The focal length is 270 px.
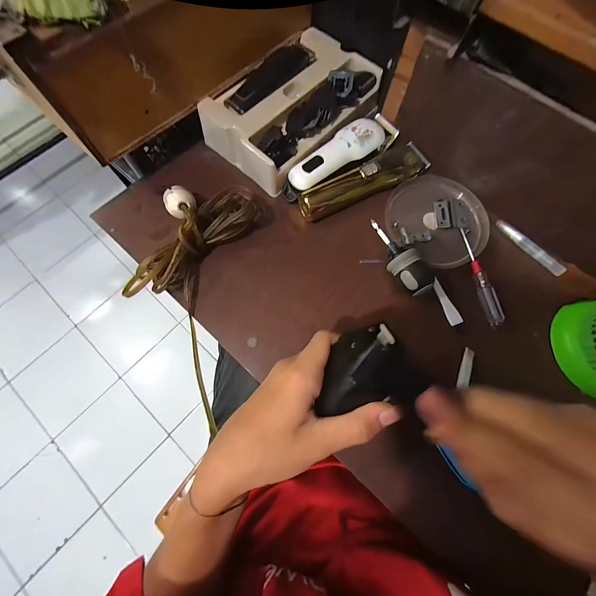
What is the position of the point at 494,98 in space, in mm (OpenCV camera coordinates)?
(203, -206, 274)

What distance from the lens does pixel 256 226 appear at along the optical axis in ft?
1.149

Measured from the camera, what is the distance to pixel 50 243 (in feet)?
4.005

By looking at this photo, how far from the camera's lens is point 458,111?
1.000 feet

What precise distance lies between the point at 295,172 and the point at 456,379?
313 millimetres

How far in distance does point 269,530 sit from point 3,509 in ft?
4.249

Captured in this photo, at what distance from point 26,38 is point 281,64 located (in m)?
0.272

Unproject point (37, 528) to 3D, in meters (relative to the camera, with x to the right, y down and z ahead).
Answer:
(-0.935, 0.826, 0.954)

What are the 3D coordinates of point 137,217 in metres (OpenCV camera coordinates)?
(-0.216, -0.108, 0.357)

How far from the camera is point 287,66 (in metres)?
0.367

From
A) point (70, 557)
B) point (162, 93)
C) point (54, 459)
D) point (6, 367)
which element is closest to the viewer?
point (162, 93)

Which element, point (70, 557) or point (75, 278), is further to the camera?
point (75, 278)

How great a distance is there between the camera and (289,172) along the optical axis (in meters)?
0.344

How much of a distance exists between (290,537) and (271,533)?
21 millimetres

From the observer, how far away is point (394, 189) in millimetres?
357

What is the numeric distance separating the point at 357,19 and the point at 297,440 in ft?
1.782

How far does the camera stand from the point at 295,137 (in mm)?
358

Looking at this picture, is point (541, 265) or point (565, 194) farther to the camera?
point (541, 265)

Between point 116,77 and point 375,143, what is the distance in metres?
0.298

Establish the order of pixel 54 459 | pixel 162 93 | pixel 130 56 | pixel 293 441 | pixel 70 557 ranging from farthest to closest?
pixel 54 459 → pixel 70 557 → pixel 162 93 → pixel 130 56 → pixel 293 441

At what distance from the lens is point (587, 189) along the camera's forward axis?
28.1 cm

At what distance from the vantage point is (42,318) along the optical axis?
4.039 feet

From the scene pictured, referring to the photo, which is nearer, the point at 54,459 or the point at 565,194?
the point at 565,194
